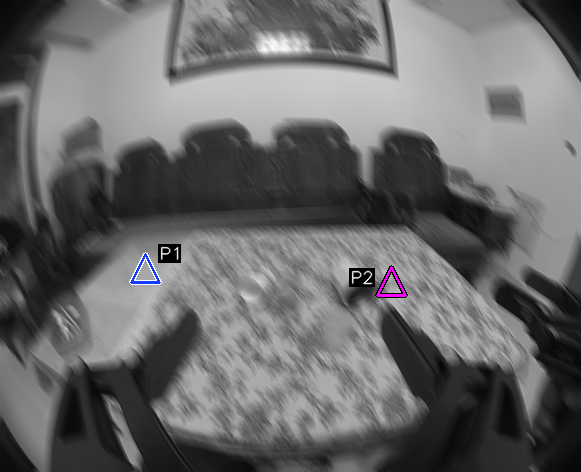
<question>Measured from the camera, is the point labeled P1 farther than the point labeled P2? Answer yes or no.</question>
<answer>Yes.</answer>
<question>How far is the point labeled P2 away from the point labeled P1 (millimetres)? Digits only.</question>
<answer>810</answer>
